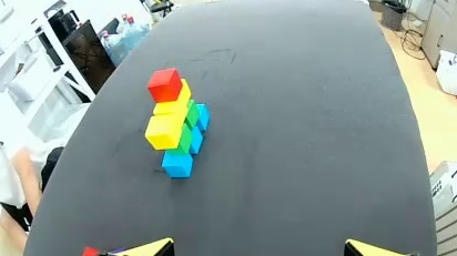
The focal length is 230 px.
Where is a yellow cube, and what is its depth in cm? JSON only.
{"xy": [164, 128], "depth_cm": 25.0}
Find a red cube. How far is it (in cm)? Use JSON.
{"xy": [164, 85], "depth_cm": 24.7}
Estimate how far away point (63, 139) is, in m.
1.32
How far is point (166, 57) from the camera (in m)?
0.50
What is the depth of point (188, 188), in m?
0.30
